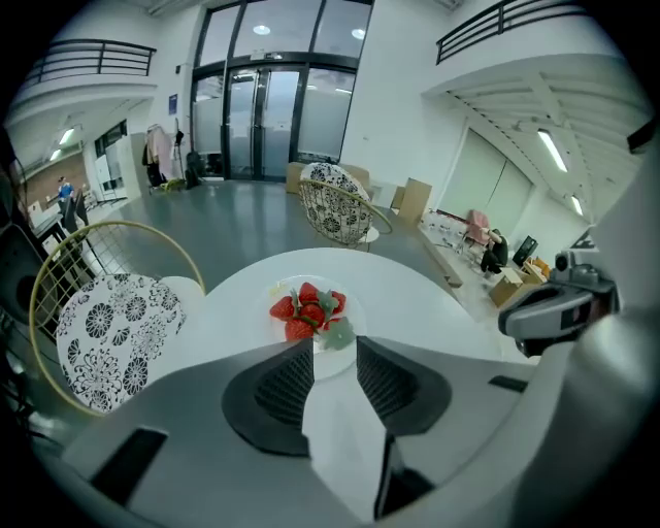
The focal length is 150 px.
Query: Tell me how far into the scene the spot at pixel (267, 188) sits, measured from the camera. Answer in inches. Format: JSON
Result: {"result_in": 114.9}
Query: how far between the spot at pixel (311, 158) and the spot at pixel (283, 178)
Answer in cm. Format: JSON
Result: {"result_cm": 78.3}
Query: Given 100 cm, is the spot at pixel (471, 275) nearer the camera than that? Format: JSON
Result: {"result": false}
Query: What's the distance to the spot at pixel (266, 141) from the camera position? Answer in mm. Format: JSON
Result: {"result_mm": 2611}
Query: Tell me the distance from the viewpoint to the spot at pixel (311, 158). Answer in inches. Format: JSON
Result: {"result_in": 112.5}
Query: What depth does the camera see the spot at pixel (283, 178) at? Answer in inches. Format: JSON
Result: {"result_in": 123.4}
